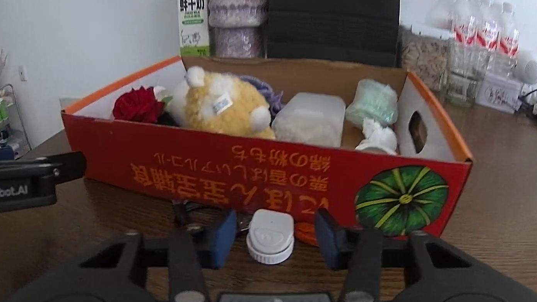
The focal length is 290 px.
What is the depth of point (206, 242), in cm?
9.1
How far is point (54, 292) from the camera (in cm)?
4.6
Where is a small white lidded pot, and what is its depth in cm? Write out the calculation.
Location: (270, 238)
Opposite edges: (247, 233), (294, 242)
Size in the image = √((294 − 247)² + (242 − 233)²) = 48 px
Actual size ≈ 2.9 cm
Distance = focal length × actual size ÷ size in the image = 290 × 2.9 ÷ 48 = 17.5 cm
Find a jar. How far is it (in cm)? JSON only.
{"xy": [426, 57], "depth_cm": 48.5}
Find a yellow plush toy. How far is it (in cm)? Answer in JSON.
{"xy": [221, 103], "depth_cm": 17.3}
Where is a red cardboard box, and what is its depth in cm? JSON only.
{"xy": [236, 173], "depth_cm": 18.4}
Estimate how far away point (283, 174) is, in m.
0.176
